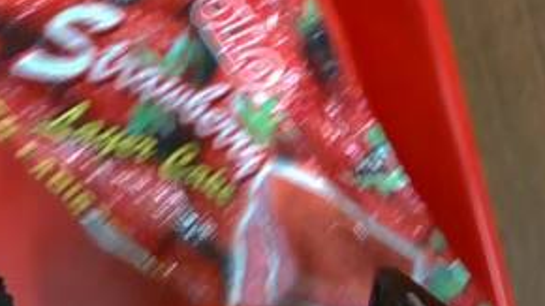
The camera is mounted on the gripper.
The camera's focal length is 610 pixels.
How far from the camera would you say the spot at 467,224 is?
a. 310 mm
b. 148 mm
b.

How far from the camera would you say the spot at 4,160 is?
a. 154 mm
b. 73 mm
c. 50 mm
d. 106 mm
d.

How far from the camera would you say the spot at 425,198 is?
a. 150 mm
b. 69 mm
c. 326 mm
a.

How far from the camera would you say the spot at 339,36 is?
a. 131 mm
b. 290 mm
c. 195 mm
a.

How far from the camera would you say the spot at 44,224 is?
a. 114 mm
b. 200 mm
a.

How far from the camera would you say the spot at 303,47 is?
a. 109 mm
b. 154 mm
a.

